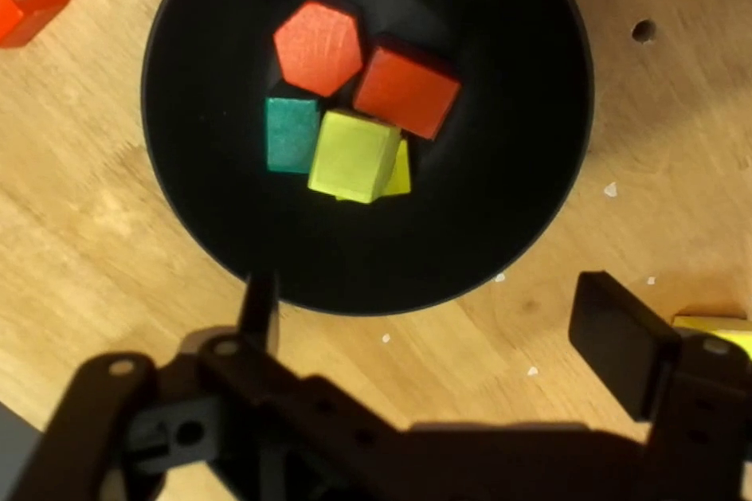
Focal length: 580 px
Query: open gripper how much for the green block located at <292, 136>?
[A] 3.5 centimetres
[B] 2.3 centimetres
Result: [B]
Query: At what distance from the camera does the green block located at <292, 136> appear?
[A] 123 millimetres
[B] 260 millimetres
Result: [B]
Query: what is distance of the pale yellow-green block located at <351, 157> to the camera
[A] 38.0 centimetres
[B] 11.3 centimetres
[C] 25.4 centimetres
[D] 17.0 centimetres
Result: [C]
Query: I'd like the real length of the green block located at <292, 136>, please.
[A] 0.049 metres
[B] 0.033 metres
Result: [B]
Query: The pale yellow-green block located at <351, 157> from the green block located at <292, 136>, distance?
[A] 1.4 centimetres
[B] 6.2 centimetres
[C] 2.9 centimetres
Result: [C]
